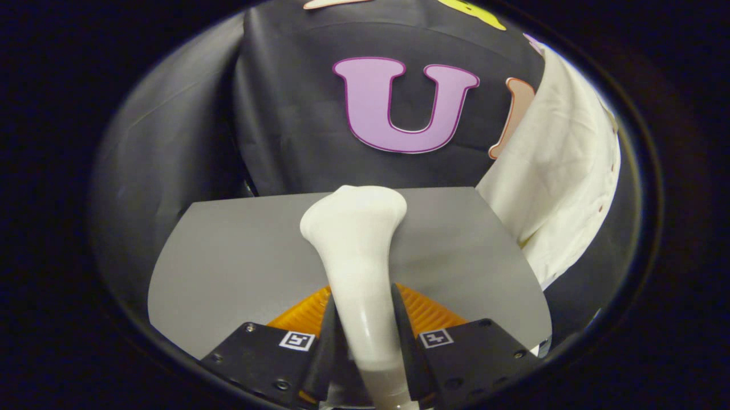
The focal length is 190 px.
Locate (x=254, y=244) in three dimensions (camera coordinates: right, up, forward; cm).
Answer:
(-13.6, -4.3, 19.0)

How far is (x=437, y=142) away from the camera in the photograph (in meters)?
0.45

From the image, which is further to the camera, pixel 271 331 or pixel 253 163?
pixel 253 163

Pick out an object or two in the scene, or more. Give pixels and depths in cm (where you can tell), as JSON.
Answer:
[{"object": "grey table", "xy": [228, 262], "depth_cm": 16.8}, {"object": "white shirt", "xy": [562, 171]}, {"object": "white garment steamer", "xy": [356, 256]}]

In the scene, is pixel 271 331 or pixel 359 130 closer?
pixel 271 331

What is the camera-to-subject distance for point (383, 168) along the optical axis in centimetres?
52.1

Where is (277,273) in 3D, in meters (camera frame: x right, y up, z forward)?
(-0.093, -0.071, 0.165)

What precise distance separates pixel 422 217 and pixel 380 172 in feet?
1.09

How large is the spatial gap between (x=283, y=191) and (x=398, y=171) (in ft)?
1.14

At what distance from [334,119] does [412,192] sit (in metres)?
0.29

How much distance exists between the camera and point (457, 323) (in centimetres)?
7.6

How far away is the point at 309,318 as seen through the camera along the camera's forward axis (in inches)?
3.49

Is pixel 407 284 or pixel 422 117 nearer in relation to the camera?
pixel 407 284

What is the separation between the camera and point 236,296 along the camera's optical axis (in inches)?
5.45

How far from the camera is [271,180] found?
0.47 meters

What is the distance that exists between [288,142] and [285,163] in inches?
2.67

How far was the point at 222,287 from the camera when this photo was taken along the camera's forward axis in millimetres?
143

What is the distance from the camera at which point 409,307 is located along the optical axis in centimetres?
10.4
